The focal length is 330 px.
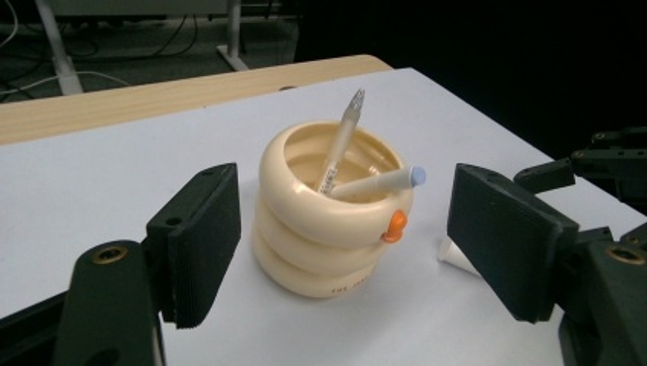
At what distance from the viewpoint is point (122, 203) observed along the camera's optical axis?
0.879 feet

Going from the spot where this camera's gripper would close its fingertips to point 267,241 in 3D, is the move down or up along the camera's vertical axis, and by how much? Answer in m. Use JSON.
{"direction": "down", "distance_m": 0.033}

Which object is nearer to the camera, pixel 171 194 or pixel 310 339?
pixel 310 339

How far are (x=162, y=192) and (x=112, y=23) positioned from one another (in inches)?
73.41

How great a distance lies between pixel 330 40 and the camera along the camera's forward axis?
53.08 inches

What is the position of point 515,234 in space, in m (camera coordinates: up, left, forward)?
(-0.013, -0.047, 0.080)

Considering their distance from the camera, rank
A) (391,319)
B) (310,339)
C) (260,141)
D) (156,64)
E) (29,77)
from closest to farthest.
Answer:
(310,339) < (391,319) < (260,141) < (29,77) < (156,64)

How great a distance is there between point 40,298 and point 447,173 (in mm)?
386

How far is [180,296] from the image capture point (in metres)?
0.073

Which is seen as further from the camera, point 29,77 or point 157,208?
point 29,77

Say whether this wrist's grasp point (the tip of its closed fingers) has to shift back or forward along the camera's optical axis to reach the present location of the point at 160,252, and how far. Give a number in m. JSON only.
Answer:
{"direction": "back", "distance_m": 0.041}

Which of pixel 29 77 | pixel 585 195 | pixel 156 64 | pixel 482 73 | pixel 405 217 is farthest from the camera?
pixel 156 64

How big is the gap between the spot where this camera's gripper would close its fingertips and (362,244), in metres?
0.089

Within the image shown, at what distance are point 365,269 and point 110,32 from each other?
78.03 inches

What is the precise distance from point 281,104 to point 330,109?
6.4 cm

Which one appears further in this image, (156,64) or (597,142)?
(156,64)

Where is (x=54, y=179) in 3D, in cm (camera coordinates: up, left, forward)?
(0.3, 22.1, 27.0)

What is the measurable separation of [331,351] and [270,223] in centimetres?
9.7

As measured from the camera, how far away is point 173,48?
5.545 ft

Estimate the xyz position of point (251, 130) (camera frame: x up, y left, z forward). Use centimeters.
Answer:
(5.8, 7.9, 37.0)

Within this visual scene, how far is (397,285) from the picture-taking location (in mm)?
269

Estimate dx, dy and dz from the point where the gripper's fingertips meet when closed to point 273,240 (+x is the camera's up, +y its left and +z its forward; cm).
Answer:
(-3.1, 4.2, 10.1)

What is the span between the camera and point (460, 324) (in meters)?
0.257

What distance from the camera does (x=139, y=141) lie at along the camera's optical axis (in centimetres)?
32.2

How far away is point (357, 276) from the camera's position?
0.766ft

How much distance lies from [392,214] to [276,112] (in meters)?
0.255

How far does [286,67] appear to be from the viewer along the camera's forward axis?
1.756 ft
